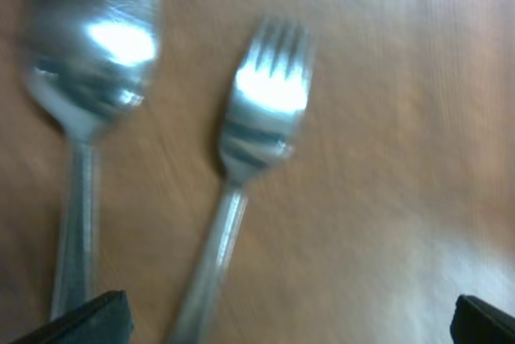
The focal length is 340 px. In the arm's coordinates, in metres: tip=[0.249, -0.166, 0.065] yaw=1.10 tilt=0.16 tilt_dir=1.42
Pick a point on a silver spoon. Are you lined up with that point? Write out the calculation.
Silver spoon: pixel (89, 56)
Spot straight below the gripper: (266, 200)
Error right in the image ≈ -0.067 m
Error up in the image ≈ 0.066 m
Image right, in the arm's axes = (cos(yaw), sin(yaw)) = (cos(1.10), sin(1.10)) = (0.454, 0.891)
Image up, in the arm's axes = (-sin(yaw), cos(yaw)) = (-0.891, 0.454)
Move = error right · image right + error up · image up = -0.067 · (0.454, 0.891) + 0.066 · (-0.891, 0.454) = (-0.089, -0.030) m
New position = tip + move = (0.249, -0.166) + (-0.089, -0.030) = (0.160, -0.196) m
Length of the move = √((-0.089)² + (-0.030)²) = 0.094 m
Lined up (within 0.02 m)? 0.094 ≥ 0.02, so no
